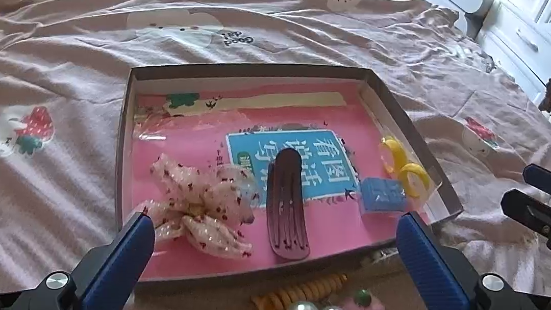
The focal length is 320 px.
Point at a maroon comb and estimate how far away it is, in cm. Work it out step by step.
Pixel: (283, 198)
Edge pixels: (266, 206), (302, 203)
Apparent span = √((302 − 266)² + (206 − 203)²) = 36 px
Actual span ≈ 3.2 cm
Distance = focal length × actual span ÷ apparent span = 320 × 3.2 ÷ 36 = 28.4 cm
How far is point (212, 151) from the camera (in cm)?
29.7
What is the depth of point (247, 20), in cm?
48.3
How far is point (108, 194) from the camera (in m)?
0.238
